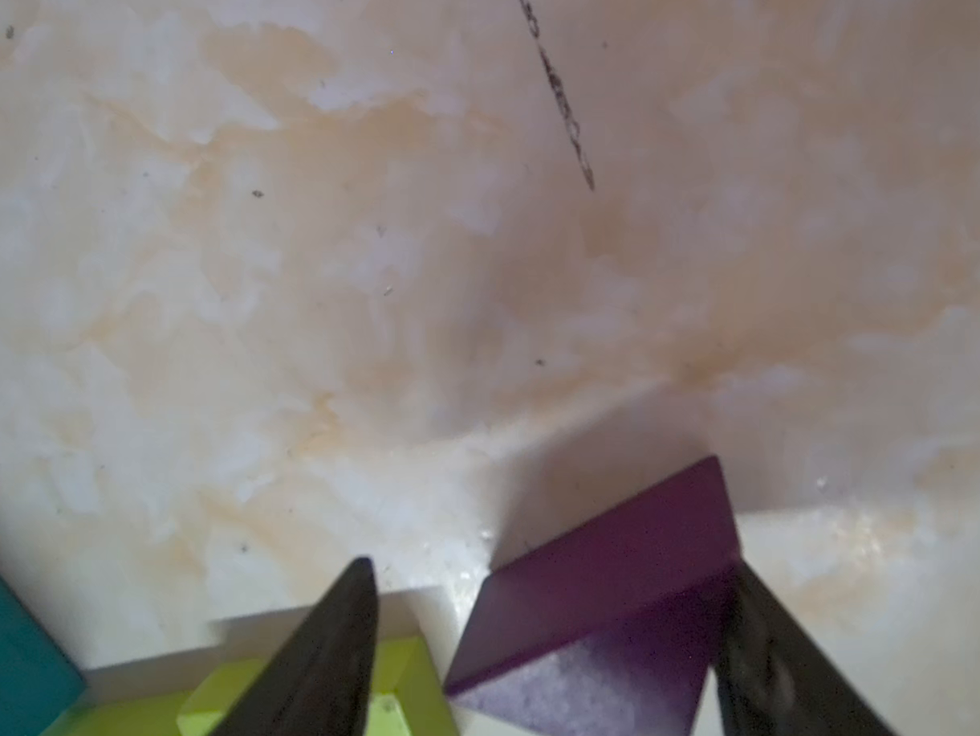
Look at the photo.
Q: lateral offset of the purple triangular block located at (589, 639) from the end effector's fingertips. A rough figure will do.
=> 1 cm to the right
